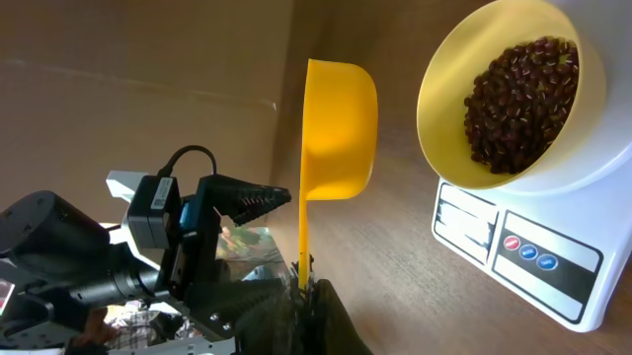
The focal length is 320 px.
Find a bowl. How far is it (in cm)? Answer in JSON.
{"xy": [510, 23], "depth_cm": 21.2}
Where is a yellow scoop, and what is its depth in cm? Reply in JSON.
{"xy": [343, 146], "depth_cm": 11.9}
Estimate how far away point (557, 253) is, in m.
0.22
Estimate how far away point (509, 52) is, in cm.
23.1
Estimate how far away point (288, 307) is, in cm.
7.4
